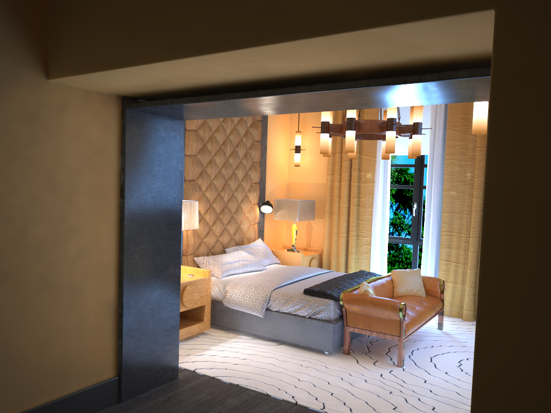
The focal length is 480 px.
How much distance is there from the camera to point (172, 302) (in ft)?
12.6

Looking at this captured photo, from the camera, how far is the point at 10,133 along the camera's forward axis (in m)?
2.72

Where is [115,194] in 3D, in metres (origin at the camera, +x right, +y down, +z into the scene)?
(-1.12, -0.16, 3.35)

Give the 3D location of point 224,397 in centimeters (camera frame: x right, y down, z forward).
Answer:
(-38, 137, 361)

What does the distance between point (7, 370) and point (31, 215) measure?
91 centimetres

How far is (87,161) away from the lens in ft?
10.3

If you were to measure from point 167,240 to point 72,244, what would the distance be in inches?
31.4

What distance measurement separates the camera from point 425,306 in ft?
16.8

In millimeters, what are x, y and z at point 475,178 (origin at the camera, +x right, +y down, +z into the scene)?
(2467, -471, 5872)

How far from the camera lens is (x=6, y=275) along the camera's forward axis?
108 inches

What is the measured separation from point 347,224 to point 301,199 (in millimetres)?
825

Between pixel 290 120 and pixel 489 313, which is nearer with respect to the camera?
pixel 489 313

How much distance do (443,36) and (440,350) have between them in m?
3.78

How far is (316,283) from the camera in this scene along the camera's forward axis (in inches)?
206

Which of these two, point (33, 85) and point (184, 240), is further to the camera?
point (184, 240)

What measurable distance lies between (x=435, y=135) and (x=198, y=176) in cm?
311

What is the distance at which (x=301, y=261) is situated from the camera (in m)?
6.71

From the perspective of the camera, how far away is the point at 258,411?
3.40m

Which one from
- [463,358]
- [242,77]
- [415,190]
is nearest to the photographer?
[242,77]

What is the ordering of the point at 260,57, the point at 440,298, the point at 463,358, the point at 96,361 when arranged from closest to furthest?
the point at 260,57 < the point at 96,361 < the point at 463,358 < the point at 440,298

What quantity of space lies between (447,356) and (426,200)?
2318 mm

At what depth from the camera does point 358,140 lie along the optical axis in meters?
6.71
